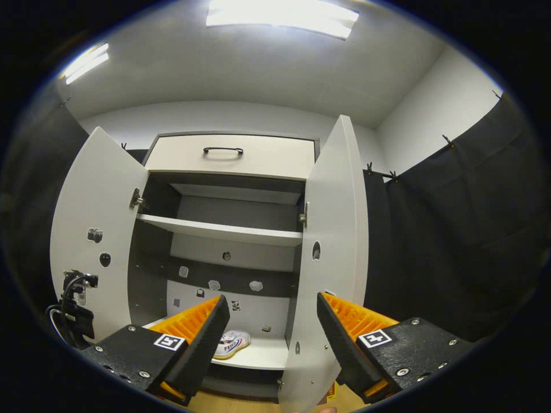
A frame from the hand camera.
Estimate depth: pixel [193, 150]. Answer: Somewhere near 47.6 cm.
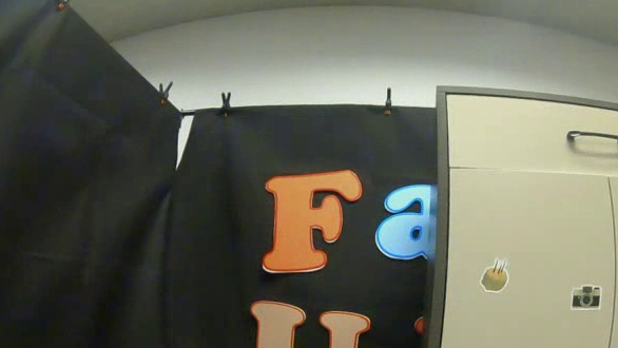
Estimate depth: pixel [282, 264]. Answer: Somewhere near 90.1 cm.
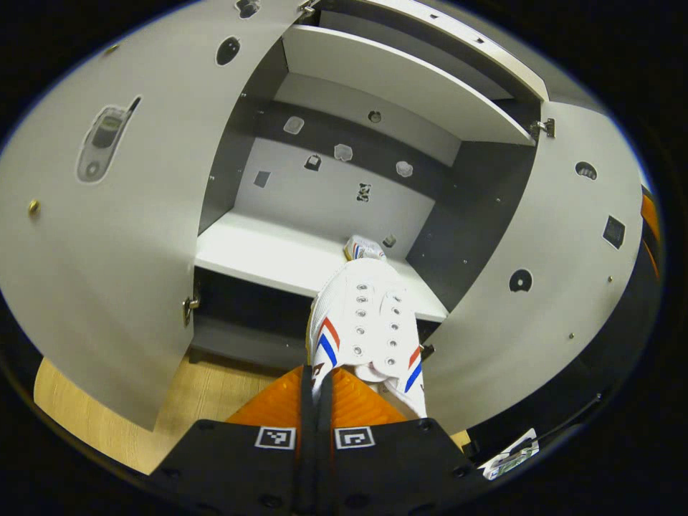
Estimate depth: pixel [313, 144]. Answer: Somewhere near 44.7 cm.
